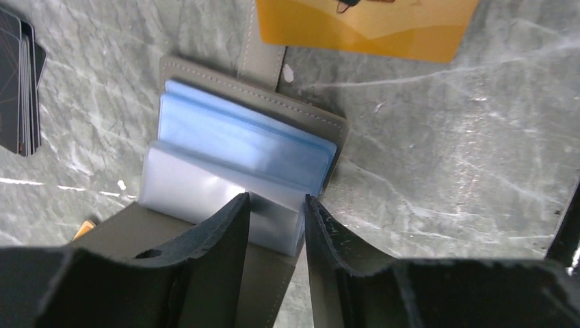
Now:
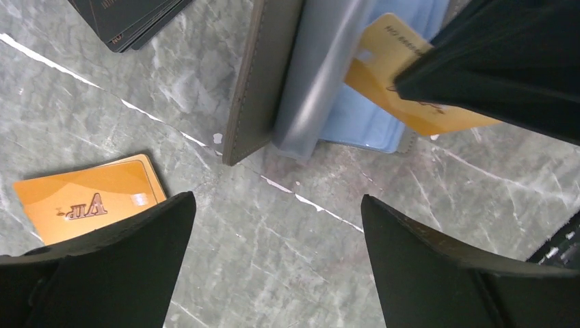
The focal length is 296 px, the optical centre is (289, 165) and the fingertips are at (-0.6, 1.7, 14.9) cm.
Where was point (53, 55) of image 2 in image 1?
[13, 175]
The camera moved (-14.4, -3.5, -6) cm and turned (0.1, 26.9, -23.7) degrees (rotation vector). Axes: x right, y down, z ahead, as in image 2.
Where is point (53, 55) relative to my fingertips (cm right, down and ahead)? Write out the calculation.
Match in image 1: (13, 175)
Lens distortion: small
Corrected for the turn = (13, 175) rotated by (-0.1, -26.9, 23.7) degrees = (-455, -95)
Shift in x = -455 − 53 = -508 px
Pixels from centre = -455 − 289 = -744 px
Depth = (focal length × move right − pixels from centre × move ahead) ÷ shift = (296 × (-14.4) − (-744) × (-6)) ÷ (-508) = (-4262.4 − 4464) ÷ (-508) = -8726.4 ÷ (-508) = 17.2 cm
Right of the camera ≈ -13.9 cm
Down from the camera ≈ -6.5 cm
From the fingertips = (right, down, depth) − fingertips = (-13.9, -6.5, 17.2) − (-0.6, 1.7, 14.9) = (-13.3, -8.2, 2.3) cm
Would the fingertips close on that exact spot? no
